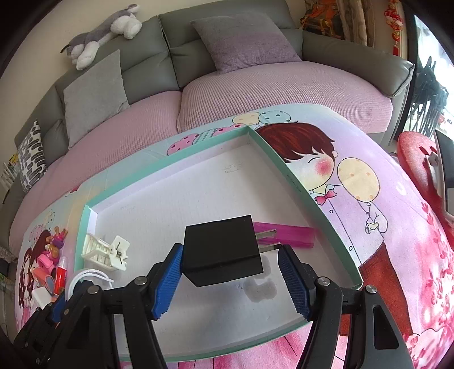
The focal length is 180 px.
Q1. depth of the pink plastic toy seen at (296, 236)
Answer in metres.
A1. 0.145

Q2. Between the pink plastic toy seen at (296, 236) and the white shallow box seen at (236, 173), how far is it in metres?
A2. 0.110

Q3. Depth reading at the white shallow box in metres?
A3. 0.217

